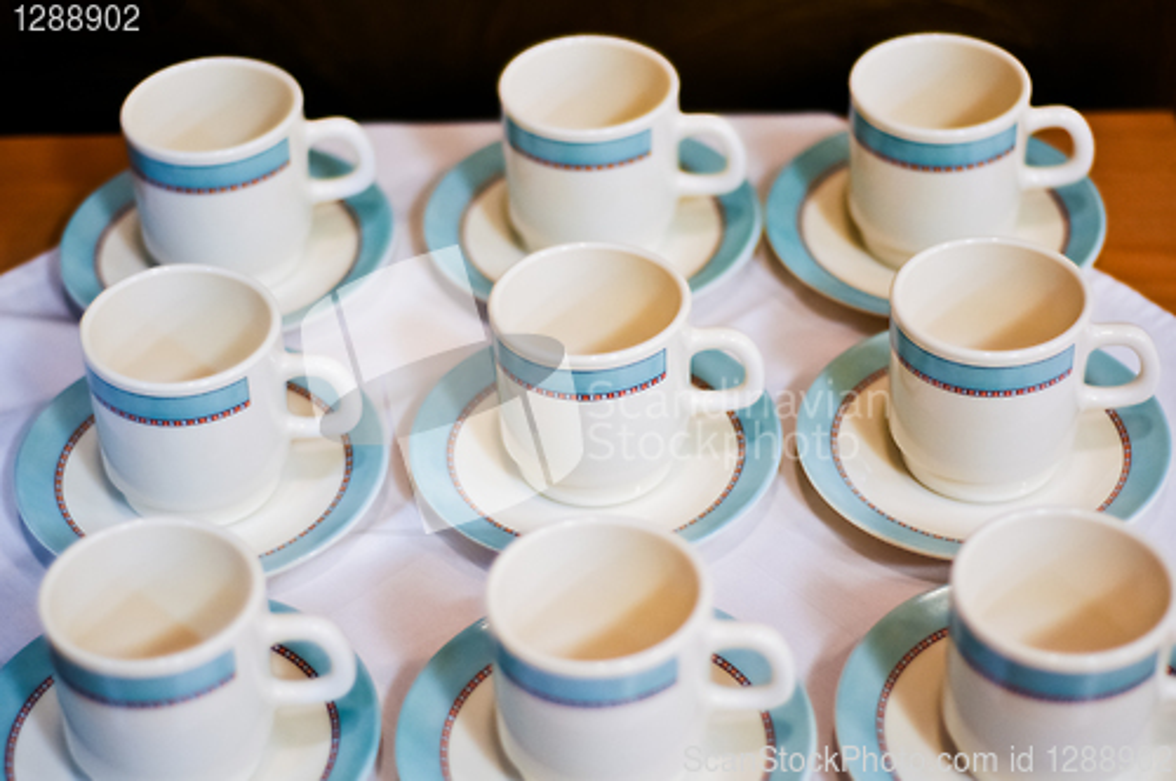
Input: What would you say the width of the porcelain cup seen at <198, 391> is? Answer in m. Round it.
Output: The porcelain cup seen at <198, 391> is approximately 0.08 m in width.
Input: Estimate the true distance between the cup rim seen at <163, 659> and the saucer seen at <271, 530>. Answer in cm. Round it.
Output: The estimated distance from the saucer seen at <271, 530> to the cup rim seen at <163, 659> is 16 cm.
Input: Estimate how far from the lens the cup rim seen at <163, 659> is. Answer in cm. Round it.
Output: Looking through the camera, the cup rim seen at <163, 659> is about 74 cm away.
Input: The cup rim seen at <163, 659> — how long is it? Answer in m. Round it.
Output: At its longest, the cup rim seen at <163, 659> measures roughly 0.07 m.
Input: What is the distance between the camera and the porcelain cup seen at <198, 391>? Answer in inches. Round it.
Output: Seen from the camera, the porcelain cup seen at <198, 391> lies at a depth of 33 in.
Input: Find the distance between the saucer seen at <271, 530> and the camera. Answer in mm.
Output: The estimated depth of the saucer seen at <271, 530> from the camera is 892 mm.
